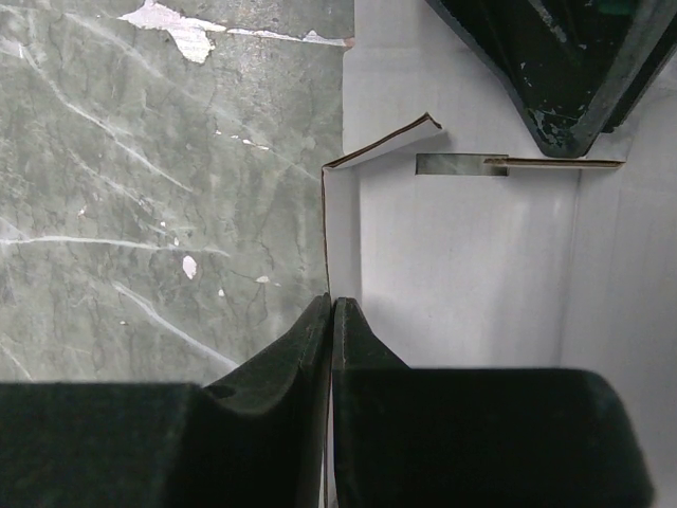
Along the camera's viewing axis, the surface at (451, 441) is 1.2 inches out.
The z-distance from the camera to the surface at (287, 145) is 6.3 inches.
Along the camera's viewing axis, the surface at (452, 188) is 6.0 inches out.
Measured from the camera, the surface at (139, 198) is 6.8 inches away.
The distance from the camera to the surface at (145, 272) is 7.0 inches.
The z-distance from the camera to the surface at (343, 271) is 6.4 inches.
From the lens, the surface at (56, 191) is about 7.0 inches away.
